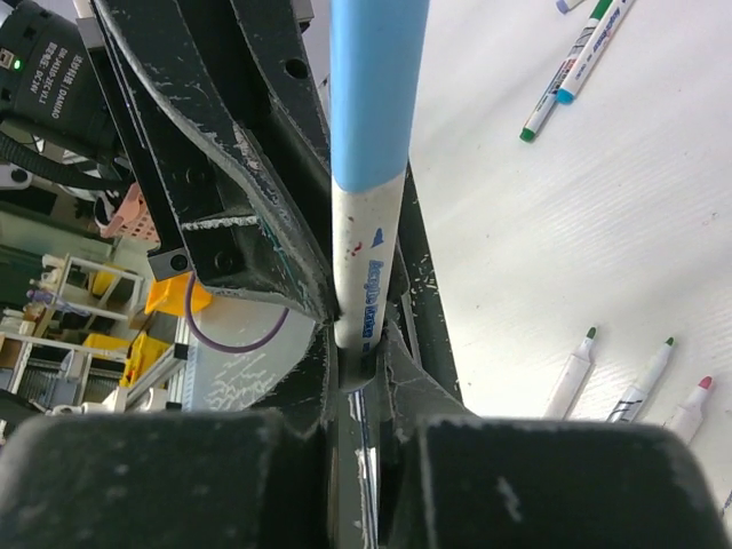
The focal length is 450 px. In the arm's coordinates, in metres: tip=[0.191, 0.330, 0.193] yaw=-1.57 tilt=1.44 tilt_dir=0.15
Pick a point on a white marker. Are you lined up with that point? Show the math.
White marker: pixel (578, 365)
Where the gripper would land, going straight down: (360, 326)
Error right in the picture ≈ -0.002 m
Error up in the picture ≈ 0.022 m, ignoring height (the point only appears below the landing spot because of the viewpoint)
Picture right, in the arm's axes = (cos(yaw), sin(yaw)) = (cos(-1.57), sin(-1.57)) = (0.001, -1.000)
Picture up, in the arm's axes = (-sin(yaw), cos(yaw)) = (1.000, 0.001)
Move = error right × picture right + error up × picture up = -0.002 × (0.001, -1.000) + 0.022 × (1.000, 0.001) = (0.022, 0.002) m
New position = tip + move = (0.191, 0.330) + (0.022, 0.002) = (0.213, 0.332) m
Length of the move = √(0.022² + 0.002²) = 0.022 m
Lined up (within 0.02 m)? 0.022 ≥ 0.02, so no
